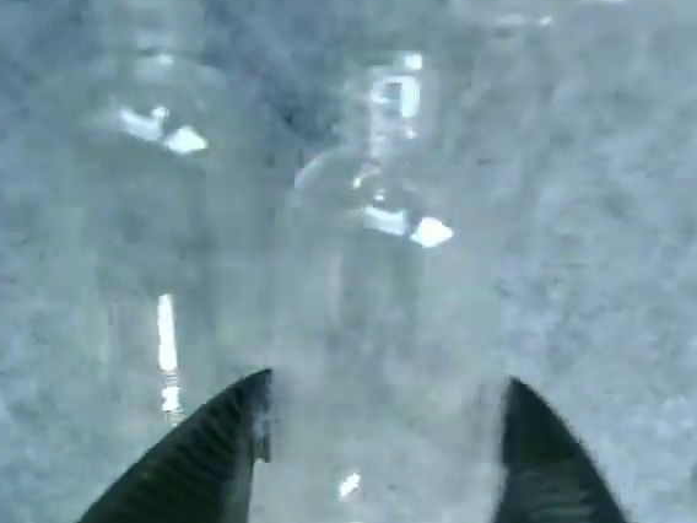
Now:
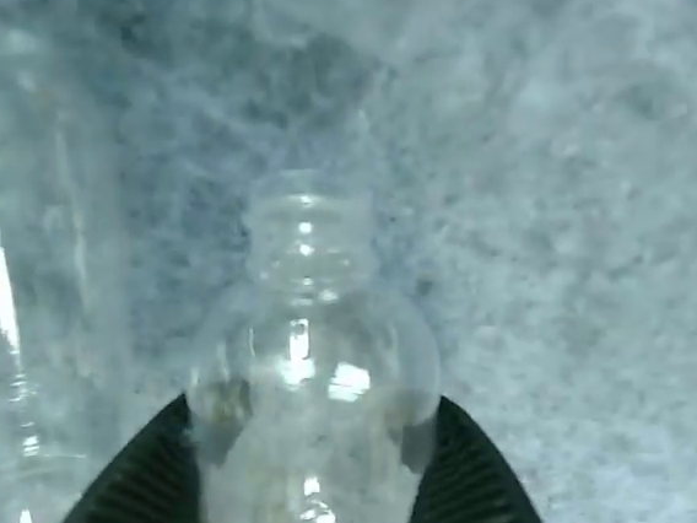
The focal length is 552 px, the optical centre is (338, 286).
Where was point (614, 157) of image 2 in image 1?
[590, 237]
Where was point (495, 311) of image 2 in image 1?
[505, 338]
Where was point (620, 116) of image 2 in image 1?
[596, 211]
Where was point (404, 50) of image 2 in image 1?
[467, 158]
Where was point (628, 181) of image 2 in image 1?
[598, 253]
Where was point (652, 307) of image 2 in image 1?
[608, 340]
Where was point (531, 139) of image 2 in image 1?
[541, 221]
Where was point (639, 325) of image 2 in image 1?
[600, 353]
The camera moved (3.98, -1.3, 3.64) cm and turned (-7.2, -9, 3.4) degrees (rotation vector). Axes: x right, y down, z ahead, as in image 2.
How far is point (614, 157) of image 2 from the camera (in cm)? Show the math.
Match in image 1: (590, 237)
Lens distortion: small
With the camera's turn undone = (590, 237) rotated by (7.2, 9, -3.4) degrees = (705, 138)
Shift in x = 705 - 614 = 91 px
Pixels from centre = 705 - 338 = 367 px
Depth = (focal length * move right - pixels from centre * move ahead) / shift = (552 * 3.98 - 367 * 3.64) / 91 = (2196.96 - 1335.88) / 91 = 861.08 / 91 = 9.5 cm
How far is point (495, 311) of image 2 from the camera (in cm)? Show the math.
Match in image 1: (505, 338)
Lens distortion: small
With the camera's turn undone = (505, 338) rotated by (7.2, 9, -3.4) degrees = (606, 256)
Shift in x = 606 - 495 = 111 px
Pixels from centre = 606 - 338 = 268 px
Depth = (focal length * move right - pixels from centre * move ahead) / shift = (552 * 3.98 - 268 * 3.64) / 111 = (2196.96 - 975.52) / 111 = 1221.44 / 111 = 11.0 cm
